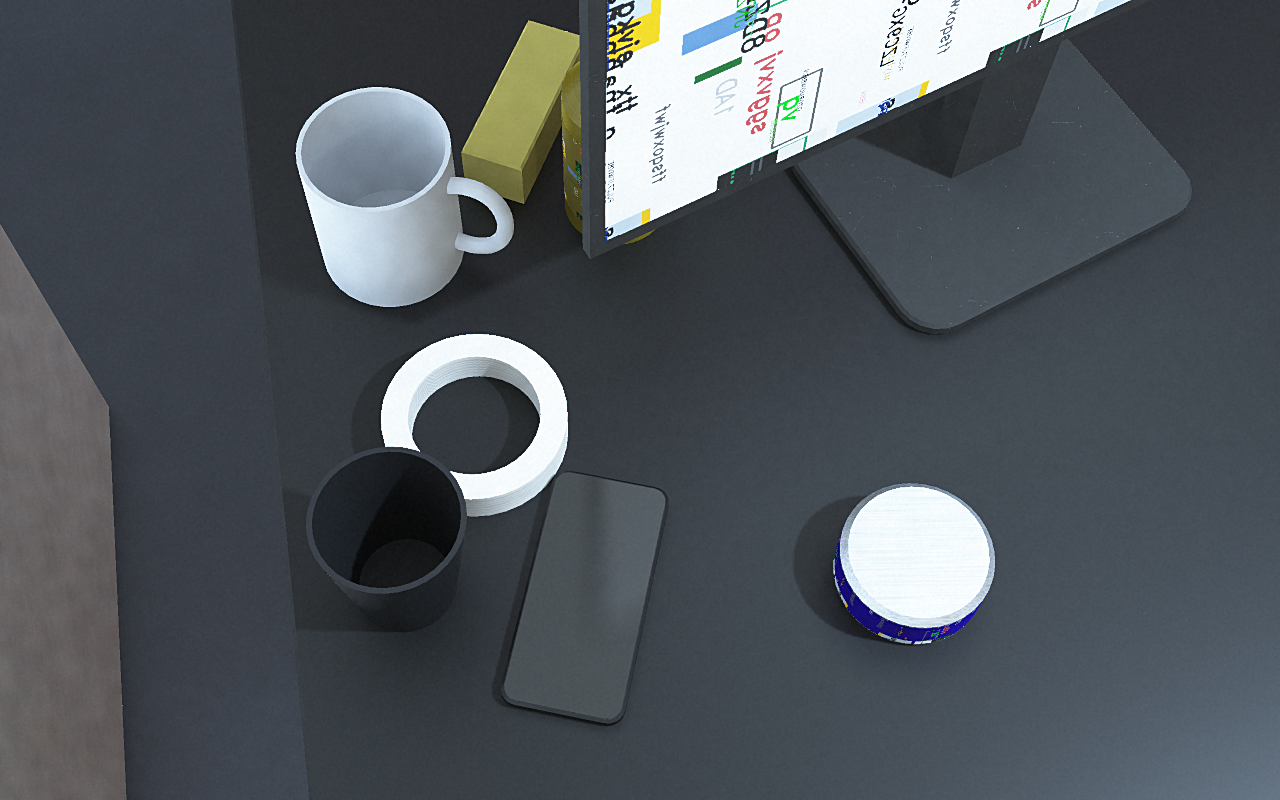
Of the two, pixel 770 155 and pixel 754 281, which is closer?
pixel 770 155

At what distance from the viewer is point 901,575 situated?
2.788 ft

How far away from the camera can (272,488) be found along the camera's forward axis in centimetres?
166.7

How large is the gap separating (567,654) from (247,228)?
43.48 inches

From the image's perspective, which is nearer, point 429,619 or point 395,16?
point 429,619

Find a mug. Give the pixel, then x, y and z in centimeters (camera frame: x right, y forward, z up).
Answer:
(386, 169), at (-15.7, 97.8, 14.3)

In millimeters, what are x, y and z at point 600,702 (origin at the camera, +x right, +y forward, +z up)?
(-21, 841, -162)

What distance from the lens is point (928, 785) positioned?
832mm

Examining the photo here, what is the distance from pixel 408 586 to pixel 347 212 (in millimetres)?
223

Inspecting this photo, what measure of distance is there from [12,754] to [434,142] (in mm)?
610

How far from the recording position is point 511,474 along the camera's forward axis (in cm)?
88.4

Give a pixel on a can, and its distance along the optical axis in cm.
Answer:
(913, 563), 85.3 cm

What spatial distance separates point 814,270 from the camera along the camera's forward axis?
0.98 m

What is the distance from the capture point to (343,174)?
963 mm

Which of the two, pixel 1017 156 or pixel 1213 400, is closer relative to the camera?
pixel 1213 400

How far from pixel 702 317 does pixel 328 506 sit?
27.0cm

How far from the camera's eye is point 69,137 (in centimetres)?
187.4

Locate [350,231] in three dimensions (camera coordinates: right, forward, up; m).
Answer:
(-0.164, 0.892, 0.095)

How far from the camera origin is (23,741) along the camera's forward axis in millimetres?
1226
